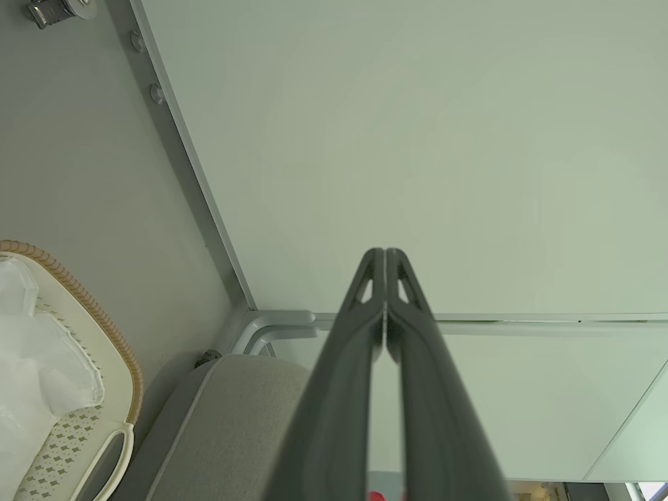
between the surface at (562, 157) and the surface at (46, 20) which is further from camera the surface at (562, 157)
How far back from the lens is the surface at (650, 195)? [centimeters] 56.0 cm
Camera-to-surface at (305, 309) range? [centimeters] 93.6 cm
Depth reading at the surface at (145, 283)? [centimeters] 68.8 cm
At what distance from the camera does the surface at (221, 316) appear? [centimeters] 94.1 cm
what is distance of the surface at (261, 291) to the camera
[centimeters] 92.0 cm
Any idea how far the surface at (261, 291) is from the surface at (562, 157)? [centimeters] 74.0 cm
